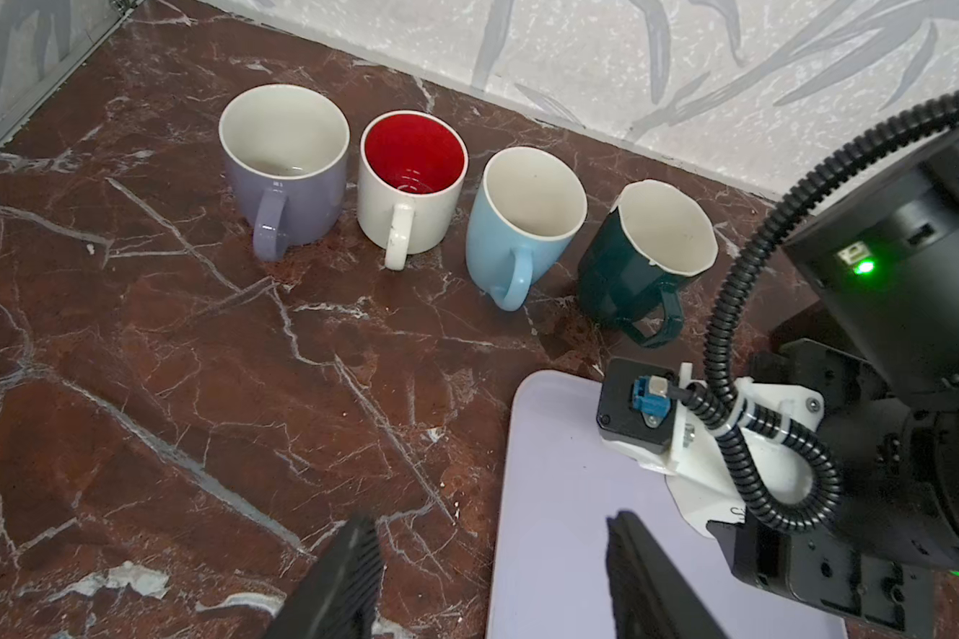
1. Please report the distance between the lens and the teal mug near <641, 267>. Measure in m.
Roughly 0.356 m.
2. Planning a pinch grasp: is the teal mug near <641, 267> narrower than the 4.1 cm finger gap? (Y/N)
N.
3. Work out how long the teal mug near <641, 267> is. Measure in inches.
Roughly 4.6 in.
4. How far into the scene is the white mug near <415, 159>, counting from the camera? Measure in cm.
Roughly 43.0 cm.
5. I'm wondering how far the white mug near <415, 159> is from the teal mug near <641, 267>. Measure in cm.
Roughly 21.1 cm.
